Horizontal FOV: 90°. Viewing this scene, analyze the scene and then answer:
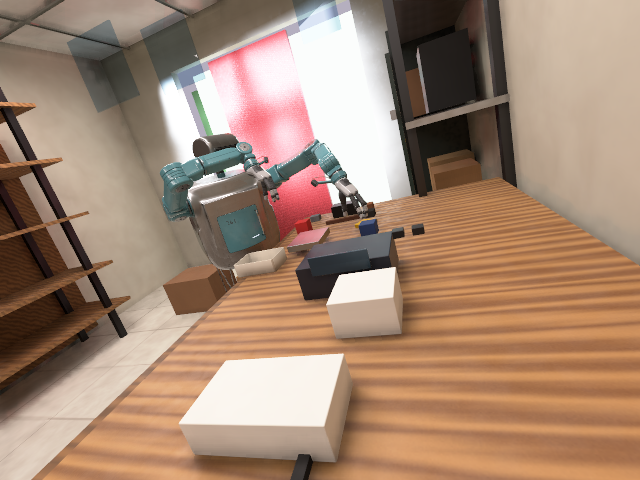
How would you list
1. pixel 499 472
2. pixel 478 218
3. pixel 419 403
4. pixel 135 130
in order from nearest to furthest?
pixel 499 472
pixel 419 403
pixel 478 218
pixel 135 130

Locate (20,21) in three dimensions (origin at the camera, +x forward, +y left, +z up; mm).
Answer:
(2853, 2687, 1960)

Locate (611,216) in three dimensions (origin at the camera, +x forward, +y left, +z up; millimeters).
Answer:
(747, -685, 55)

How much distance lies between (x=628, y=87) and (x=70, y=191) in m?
4.424

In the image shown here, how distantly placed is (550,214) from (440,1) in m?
1.326

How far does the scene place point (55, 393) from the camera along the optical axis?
2453 mm

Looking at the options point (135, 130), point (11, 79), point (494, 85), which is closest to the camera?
point (494, 85)

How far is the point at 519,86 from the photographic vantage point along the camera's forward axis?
117.7 cm

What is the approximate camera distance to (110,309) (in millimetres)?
2994

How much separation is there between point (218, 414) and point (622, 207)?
902mm

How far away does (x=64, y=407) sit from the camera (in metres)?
2.238

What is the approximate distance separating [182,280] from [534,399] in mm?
3201

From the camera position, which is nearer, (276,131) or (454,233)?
(454,233)

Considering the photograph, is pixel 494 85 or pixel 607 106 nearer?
pixel 607 106

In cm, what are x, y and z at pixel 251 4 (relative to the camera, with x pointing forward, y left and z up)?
(346.3, 74.6, 256.5)

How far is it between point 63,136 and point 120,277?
169.6 cm

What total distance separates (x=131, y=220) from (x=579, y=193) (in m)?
4.576

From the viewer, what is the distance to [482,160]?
81.37 inches

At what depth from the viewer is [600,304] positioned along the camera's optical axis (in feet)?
1.726

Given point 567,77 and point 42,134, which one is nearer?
point 567,77

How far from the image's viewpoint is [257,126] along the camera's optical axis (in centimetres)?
379.1

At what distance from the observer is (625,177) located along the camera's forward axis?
0.670m

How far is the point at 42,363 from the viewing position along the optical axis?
299.1cm
